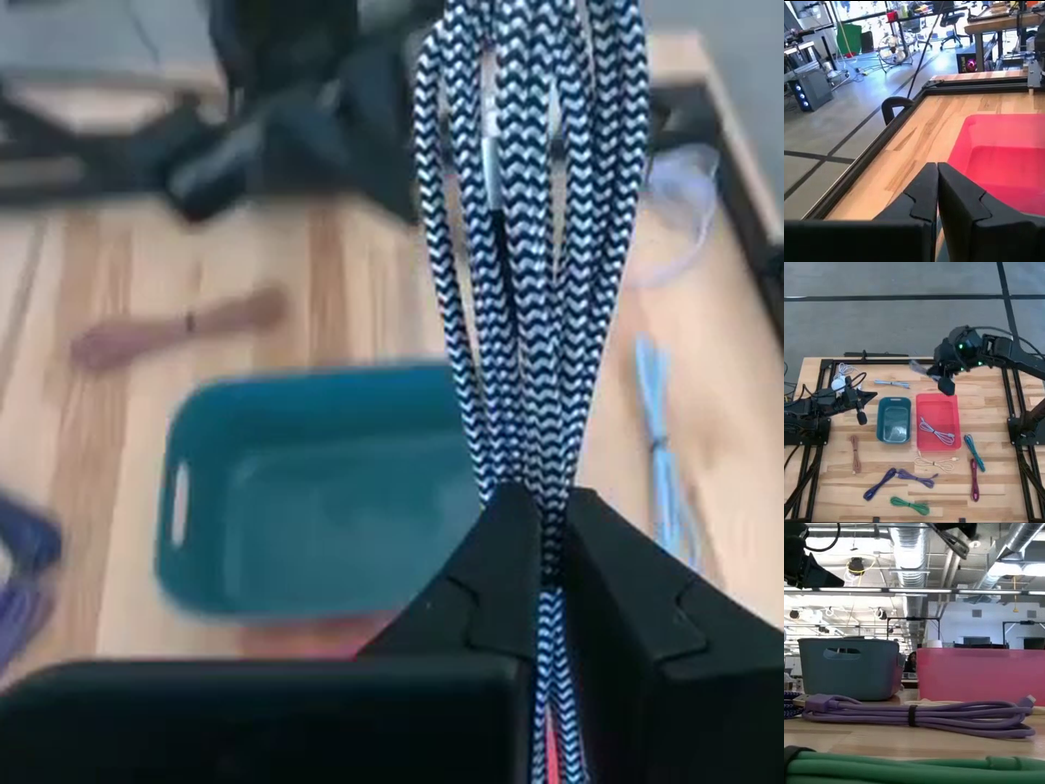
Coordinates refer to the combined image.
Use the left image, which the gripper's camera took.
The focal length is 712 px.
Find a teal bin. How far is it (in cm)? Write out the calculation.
Location: (316, 512)
Edge pixels: (302, 373), (325, 615)
Span in the image = sqrt((325 - 302)^2 + (615 - 373)^2) = 243 px
Actual span: about 14.8 cm
Depth = focal length * actual span / span in the image = 712 * 14.8 / 243 = 43.4 cm
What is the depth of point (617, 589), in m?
0.072
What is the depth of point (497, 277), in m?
0.096
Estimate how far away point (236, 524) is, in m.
0.459
